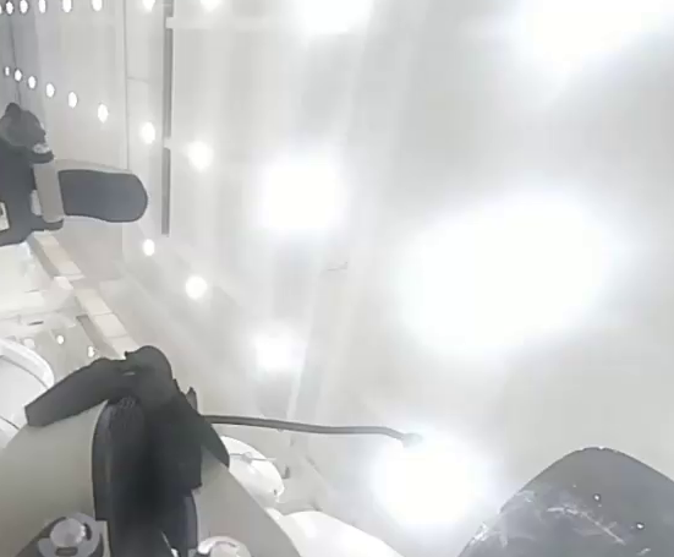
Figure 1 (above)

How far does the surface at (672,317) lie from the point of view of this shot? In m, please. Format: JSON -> {"answer_m": 3.7}
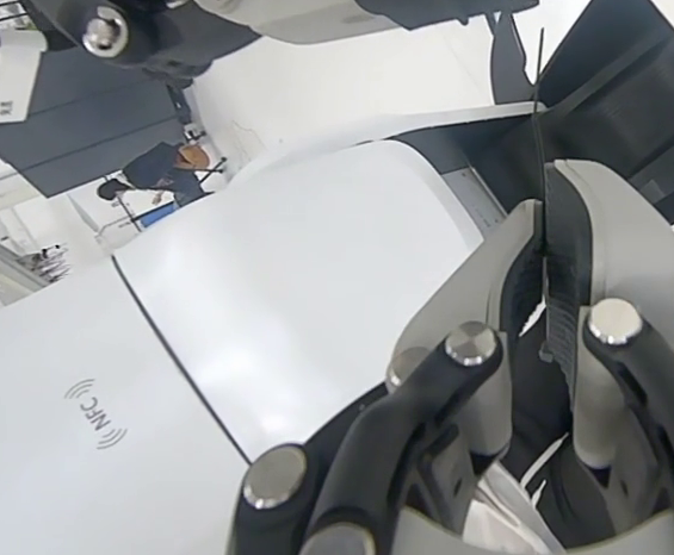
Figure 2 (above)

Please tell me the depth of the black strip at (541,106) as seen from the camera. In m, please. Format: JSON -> {"answer_m": 0.7}
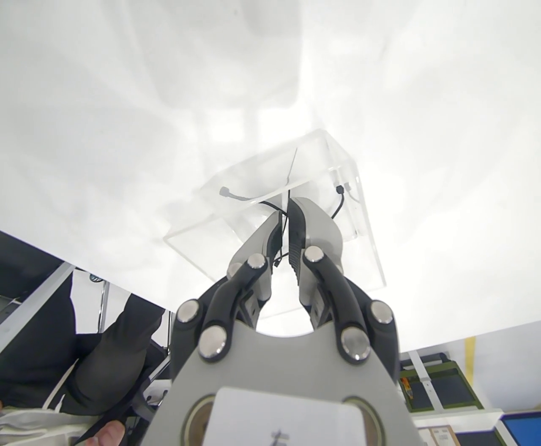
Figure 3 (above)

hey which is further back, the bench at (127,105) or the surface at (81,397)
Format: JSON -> {"answer": "surface at (81,397)"}
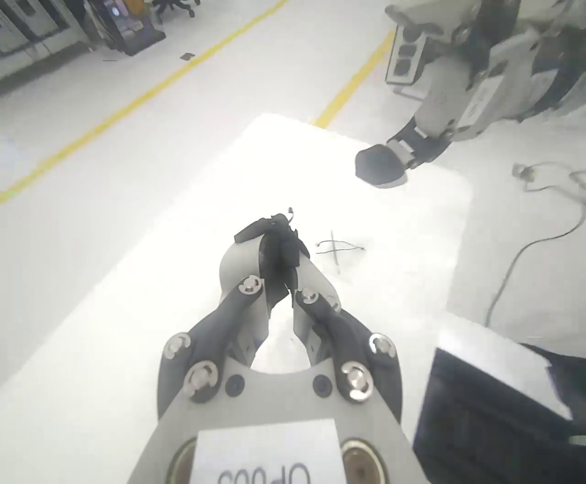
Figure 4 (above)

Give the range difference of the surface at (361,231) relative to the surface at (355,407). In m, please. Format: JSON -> {"answer_m": 0.4}
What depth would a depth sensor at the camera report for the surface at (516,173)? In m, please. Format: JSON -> {"answer_m": 1.3}
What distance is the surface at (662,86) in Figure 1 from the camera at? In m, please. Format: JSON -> {"answer_m": 3.7}
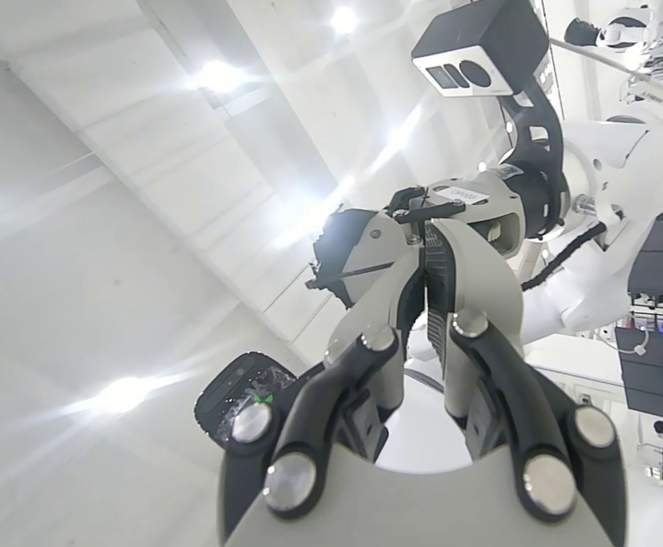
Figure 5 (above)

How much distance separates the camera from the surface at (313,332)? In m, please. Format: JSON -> {"answer_m": 5.9}
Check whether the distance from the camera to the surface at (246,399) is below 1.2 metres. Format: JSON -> {"answer": true}
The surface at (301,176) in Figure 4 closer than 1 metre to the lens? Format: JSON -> {"answer": true}
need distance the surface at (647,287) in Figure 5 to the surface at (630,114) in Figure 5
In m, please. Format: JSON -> {"answer_m": 5.2}
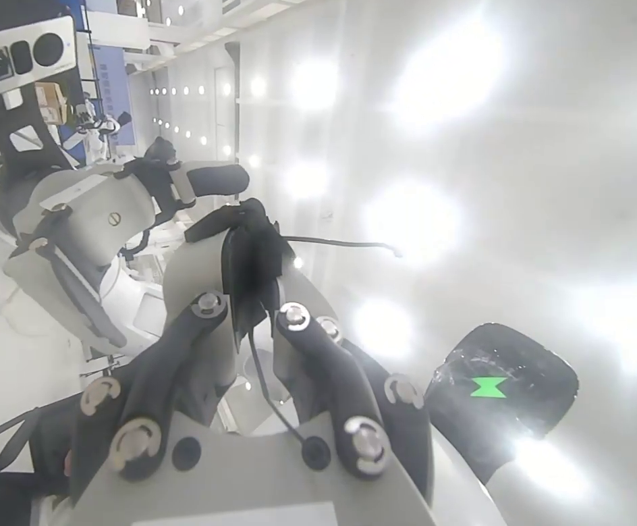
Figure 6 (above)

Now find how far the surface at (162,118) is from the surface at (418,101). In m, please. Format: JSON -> {"answer_m": 5.8}
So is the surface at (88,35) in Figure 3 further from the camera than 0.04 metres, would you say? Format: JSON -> {"answer": true}
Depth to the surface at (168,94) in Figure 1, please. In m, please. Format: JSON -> {"answer_m": 6.1}
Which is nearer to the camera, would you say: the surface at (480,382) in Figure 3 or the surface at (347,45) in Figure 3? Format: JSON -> {"answer": "surface at (347,45) in Figure 3"}
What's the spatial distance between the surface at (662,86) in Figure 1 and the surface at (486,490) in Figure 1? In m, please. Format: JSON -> {"answer_m": 2.7}
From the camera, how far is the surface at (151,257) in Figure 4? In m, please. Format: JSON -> {"answer_m": 0.4}
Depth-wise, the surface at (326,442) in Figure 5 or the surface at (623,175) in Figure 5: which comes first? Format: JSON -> {"answer": "surface at (326,442) in Figure 5"}
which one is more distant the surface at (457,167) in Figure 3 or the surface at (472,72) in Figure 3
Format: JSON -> {"answer": "surface at (457,167) in Figure 3"}
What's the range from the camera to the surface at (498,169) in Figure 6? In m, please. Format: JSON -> {"answer_m": 3.4}
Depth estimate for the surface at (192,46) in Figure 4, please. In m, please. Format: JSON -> {"answer_m": 2.1}
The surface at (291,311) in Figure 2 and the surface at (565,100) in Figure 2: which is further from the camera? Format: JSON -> {"answer": "surface at (565,100) in Figure 2"}
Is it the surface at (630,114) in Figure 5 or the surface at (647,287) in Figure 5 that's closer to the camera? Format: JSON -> {"answer": "surface at (630,114) in Figure 5"}
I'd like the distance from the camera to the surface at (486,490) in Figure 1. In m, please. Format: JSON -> {"answer_m": 4.5}
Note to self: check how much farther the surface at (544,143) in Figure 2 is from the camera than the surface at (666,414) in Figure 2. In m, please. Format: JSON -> {"answer_m": 0.6}
